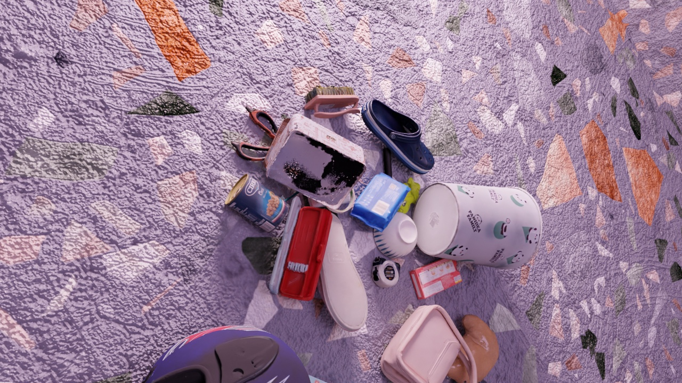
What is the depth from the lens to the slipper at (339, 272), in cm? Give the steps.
Edges: (331, 212), (367, 314)
Real size parallel to the image plane ≈ 23.8 cm
Size in pixels = sqrt((367 - 331)^2 + (314 - 212)^2) = 108 px
Focal length ≈ 490 px
Depth = focal length * real size / size in pixels = 490 * 23.8 / 108 = 108.0 cm
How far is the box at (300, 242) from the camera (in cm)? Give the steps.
Edges: (315, 207), (288, 297)
Real size parallel to the image plane ≈ 19.4 cm
Size in pixels = sqrt((315 - 288)^2 + (297 - 207)^2) = 94 px
Depth = focal length * real size / size in pixels = 490 * 19.4 / 94 = 101.1 cm
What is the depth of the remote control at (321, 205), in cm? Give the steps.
Edges: (309, 204), (350, 199)
Real size parallel to the image plane ≈ 9.6 cm
Size in pixels = sqrt((350 - 309)^2 + (204 - 199)^2) = 41 px
Depth = focal length * real size / size in pixels = 490 * 9.6 / 41 = 114.7 cm
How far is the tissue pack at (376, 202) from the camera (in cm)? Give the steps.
Edges: (393, 178), (364, 223)
Real size parallel to the image plane ≈ 12.9 cm
Size in pixels = sqrt((393 - 364)^2 + (223 - 178)^2) = 54 px
Depth = focal length * real size / size in pixels = 490 * 12.9 / 54 = 117.1 cm
